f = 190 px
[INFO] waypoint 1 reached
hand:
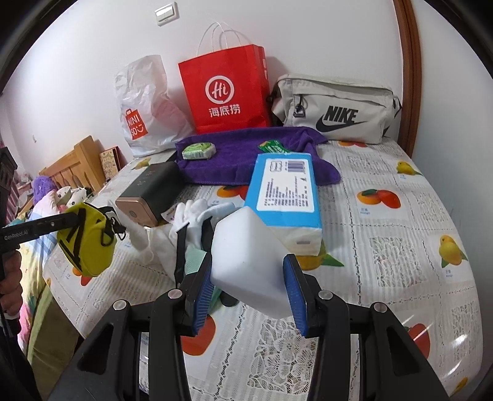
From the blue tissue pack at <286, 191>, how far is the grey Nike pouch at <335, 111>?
distance from the blue tissue pack at <286, 191> to the grey Nike pouch at <335, 111> is roughly 33.5 cm
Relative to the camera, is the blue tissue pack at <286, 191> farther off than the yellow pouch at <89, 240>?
Yes.
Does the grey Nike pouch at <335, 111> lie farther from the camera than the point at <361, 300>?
Yes.
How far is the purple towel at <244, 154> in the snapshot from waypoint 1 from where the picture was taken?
The camera sees the purple towel at <244, 154> in the snapshot from waypoint 1 at a depth of 43.4 cm.
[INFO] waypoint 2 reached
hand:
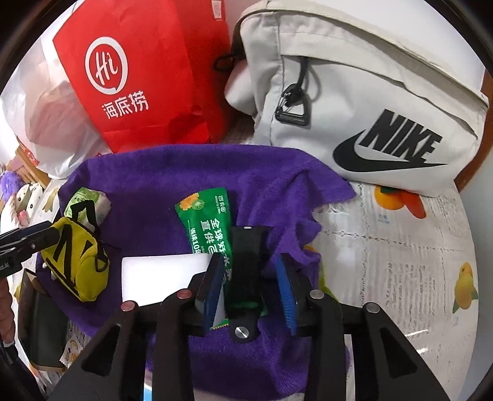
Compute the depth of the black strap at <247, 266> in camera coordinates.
In this image, the depth of the black strap at <247, 266> is roughly 13.7 cm.
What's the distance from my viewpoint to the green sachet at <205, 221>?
The scene depth at the green sachet at <205, 221> is 16.5 cm.
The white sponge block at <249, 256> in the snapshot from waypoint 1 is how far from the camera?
The white sponge block at <249, 256> in the snapshot from waypoint 1 sits 9.3 cm from the camera.
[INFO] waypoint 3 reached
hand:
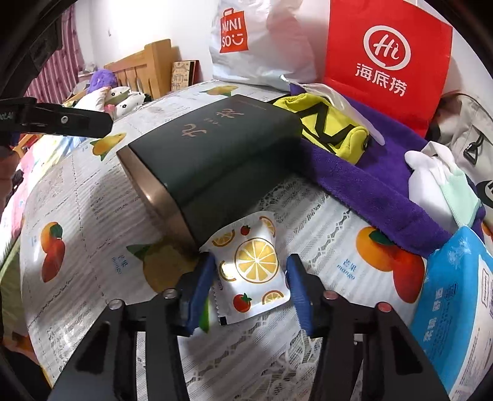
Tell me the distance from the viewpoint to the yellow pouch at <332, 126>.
The estimated depth of the yellow pouch at <332, 126> from the camera is 18.1 cm.
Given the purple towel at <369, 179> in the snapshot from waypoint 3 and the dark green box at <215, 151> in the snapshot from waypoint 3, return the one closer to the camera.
For the purple towel at <369, 179> in the snapshot from waypoint 3 versus the dark green box at <215, 151> in the snapshot from waypoint 3, closer to the camera is the dark green box.
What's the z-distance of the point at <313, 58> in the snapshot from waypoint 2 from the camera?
The distance between the camera and the point at <313, 58> in the snapshot from waypoint 2 comes out to 11.2 cm.
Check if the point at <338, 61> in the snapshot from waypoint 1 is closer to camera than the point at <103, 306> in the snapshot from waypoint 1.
No.
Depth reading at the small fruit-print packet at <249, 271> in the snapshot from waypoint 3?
The z-distance from the camera to the small fruit-print packet at <249, 271> in the snapshot from waypoint 3 is 11.0 cm.
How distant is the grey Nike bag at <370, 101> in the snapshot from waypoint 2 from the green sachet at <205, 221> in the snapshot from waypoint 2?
The green sachet at <205, 221> in the snapshot from waypoint 2 and the grey Nike bag at <370, 101> in the snapshot from waypoint 2 are 17.7 cm apart.
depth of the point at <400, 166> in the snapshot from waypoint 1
The point at <400, 166> in the snapshot from waypoint 1 sits 33.4 cm from the camera.
